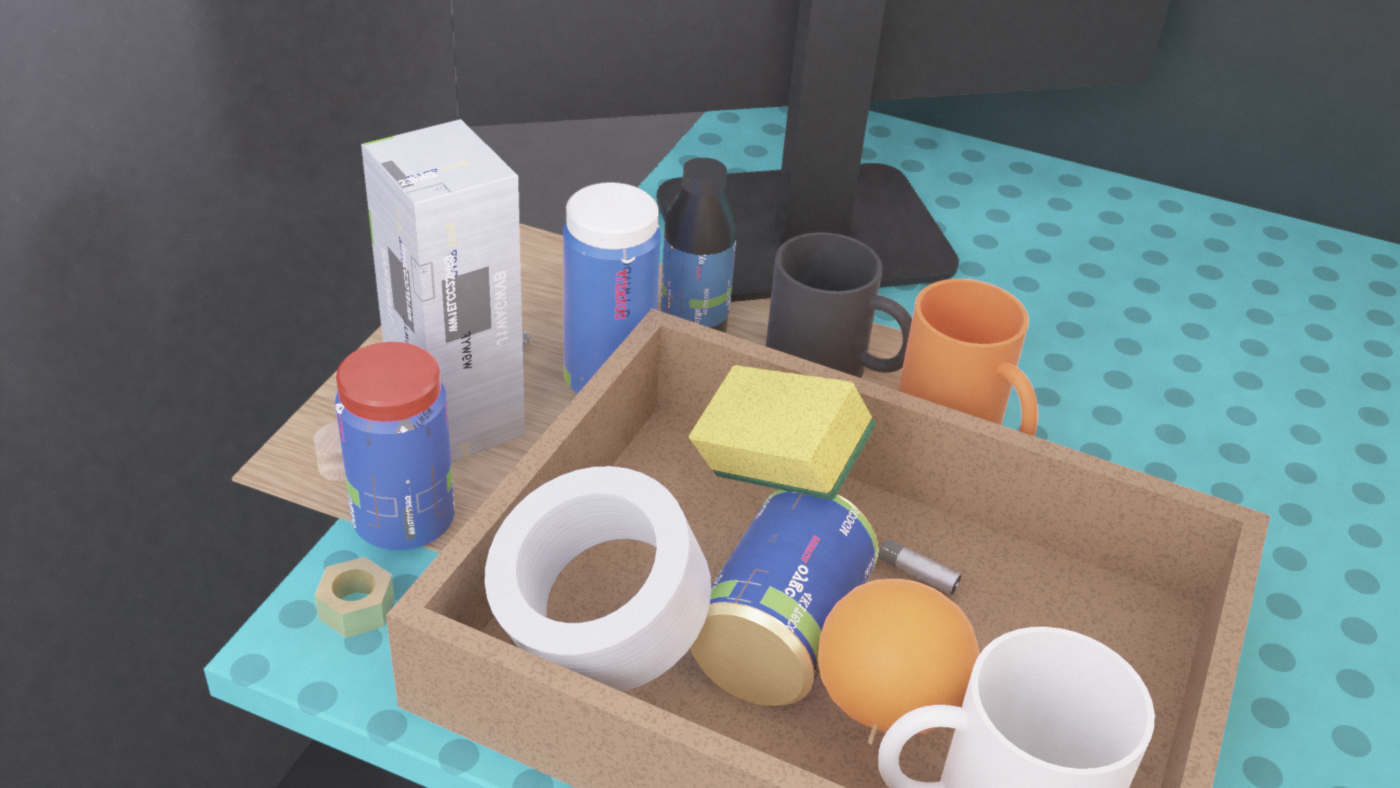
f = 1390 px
What is the distance between the camera and the battery seen at (x=919, y=566)? Report lengths in inches. Use a full sentence.
Looking through the camera, the battery seen at (x=919, y=566) is about 32.8 inches away.

Which has the lower depth value, the sponge seen at (x=784, y=431) or the mug seen at (x=831, y=314)? Use a full sentence.
In the depth comparison of the sponge seen at (x=784, y=431) and the mug seen at (x=831, y=314), the closer one is the sponge.

Figure out whether the surface at (x=1109, y=637) or the surface at (x=183, y=137) is nearer the camera. Use a full sentence.
Of the surface at (x=183, y=137) and the surface at (x=1109, y=637), the camera is closer to the surface at (x=1109, y=637).

Is the surface at (x=121, y=214) or is the surface at (x=604, y=150) the farther one from the camera? Use a full sentence.
Given the surface at (x=121, y=214) and the surface at (x=604, y=150), the farther one from the lens is the surface at (x=604, y=150).

Which lies at a shorter distance from the camera: the surface at (x=751, y=661) or the surface at (x=13, y=313)? Use a full sentence.
Of the surface at (x=751, y=661) and the surface at (x=13, y=313), the lower depth value goes to the surface at (x=751, y=661).

Measure the straight-line distance from the mug seen at (x=831, y=314) to the sponge seen at (x=784, y=431). Report lengths in inches. Use a full sentence.
From the mug seen at (x=831, y=314) to the sponge seen at (x=784, y=431) it is 7.0 inches.

Depth reading at the surface at (x=907, y=720)? Report lengths in inches. Use a full sentence.
The distance from the camera to the surface at (x=907, y=720) is 25.9 inches.

